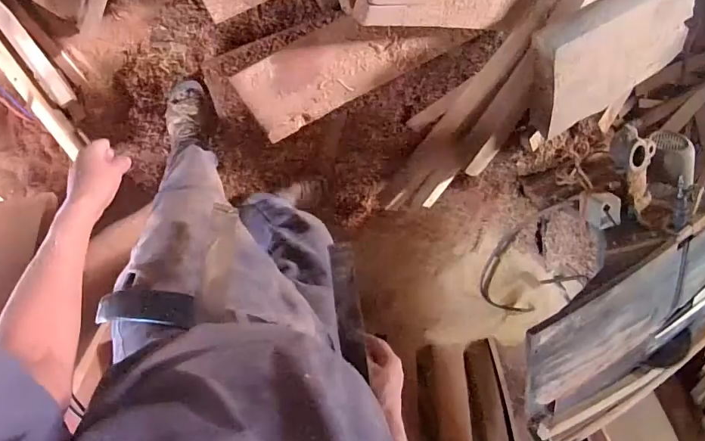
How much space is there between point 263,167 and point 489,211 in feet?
2.362

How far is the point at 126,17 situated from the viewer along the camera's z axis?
106.0 cm

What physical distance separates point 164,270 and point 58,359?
187 millimetres

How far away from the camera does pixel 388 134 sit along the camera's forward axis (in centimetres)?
139.6

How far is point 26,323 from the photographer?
325 millimetres

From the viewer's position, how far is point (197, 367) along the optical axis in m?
0.348

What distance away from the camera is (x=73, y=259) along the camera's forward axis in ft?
1.359

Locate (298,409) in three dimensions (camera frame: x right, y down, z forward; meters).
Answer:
(-0.035, 0.138, 0.320)

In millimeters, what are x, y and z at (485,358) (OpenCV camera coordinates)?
(466, 449, 1490)

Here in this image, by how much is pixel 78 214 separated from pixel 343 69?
0.720 m

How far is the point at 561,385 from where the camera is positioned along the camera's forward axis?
99.4 centimetres

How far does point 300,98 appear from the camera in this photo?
0.996 metres

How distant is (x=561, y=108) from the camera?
1085mm

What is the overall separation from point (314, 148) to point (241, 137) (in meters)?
0.237

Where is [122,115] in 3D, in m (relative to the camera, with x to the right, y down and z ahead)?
(-0.610, -0.295, 1.129)

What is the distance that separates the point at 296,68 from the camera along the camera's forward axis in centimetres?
97.5
